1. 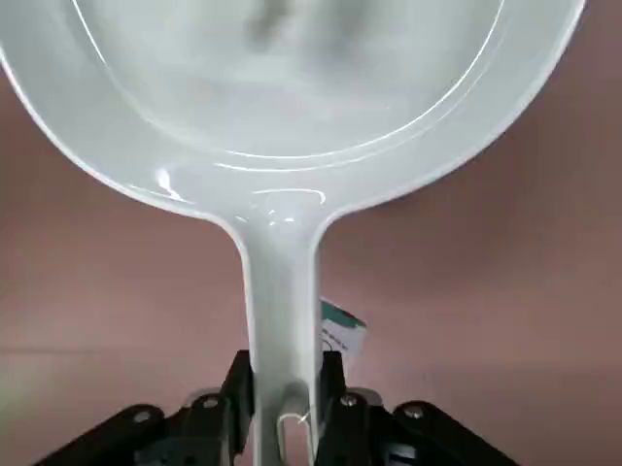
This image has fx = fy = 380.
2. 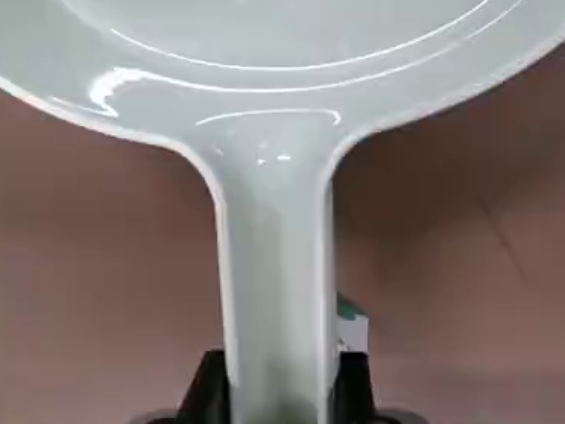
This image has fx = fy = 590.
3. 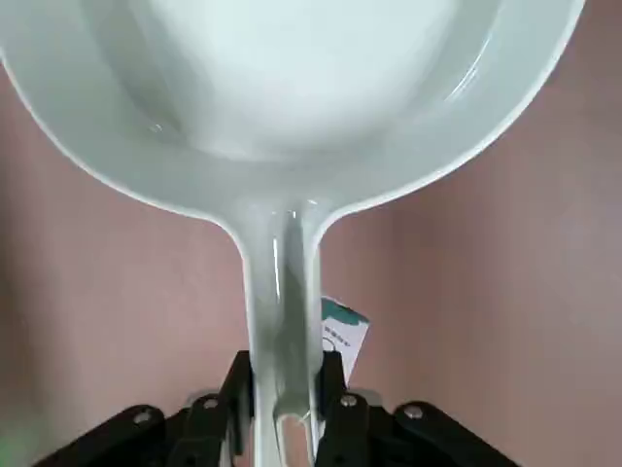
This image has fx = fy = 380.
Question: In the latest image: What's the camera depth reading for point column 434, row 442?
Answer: It's about 89 mm away.

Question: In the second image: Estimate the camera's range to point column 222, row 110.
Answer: I'd estimate 173 mm.

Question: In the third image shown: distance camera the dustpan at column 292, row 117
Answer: Somewhere near 191 mm.

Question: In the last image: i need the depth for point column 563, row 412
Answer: It's 429 mm away.

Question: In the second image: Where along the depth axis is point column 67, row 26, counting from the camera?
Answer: 191 mm from the camera.

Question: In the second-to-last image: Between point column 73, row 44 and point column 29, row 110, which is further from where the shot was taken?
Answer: The farther one is point column 29, row 110.

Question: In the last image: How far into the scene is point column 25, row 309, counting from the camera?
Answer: The camera is 574 mm from point column 25, row 309.

